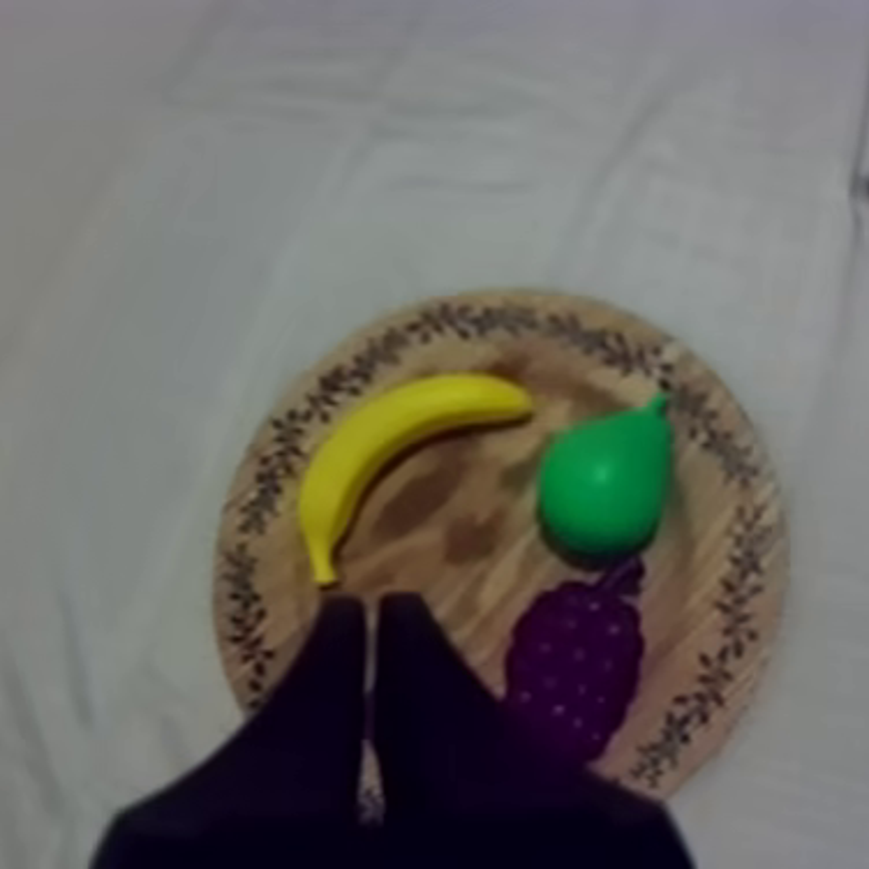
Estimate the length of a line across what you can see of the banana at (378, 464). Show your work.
True size ≈ 13.5 cm
Edge pixels: (302, 530), (483, 375)
Apparent size = √((483 - 302)² + (530 - 375)²) = 238 px
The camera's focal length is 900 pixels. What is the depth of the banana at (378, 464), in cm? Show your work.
Distance from the camera = focal length × true size / apparent size = 900 × 13.5 / 238 = 51.1 cm
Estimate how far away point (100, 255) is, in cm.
68.2
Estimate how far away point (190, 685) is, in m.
0.529
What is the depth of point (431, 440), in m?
0.530
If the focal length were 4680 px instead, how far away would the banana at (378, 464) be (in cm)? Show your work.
Distance from the camera = focal length × true size / apparent size = 4680 × 13.5 / 238 = 265.5 cm
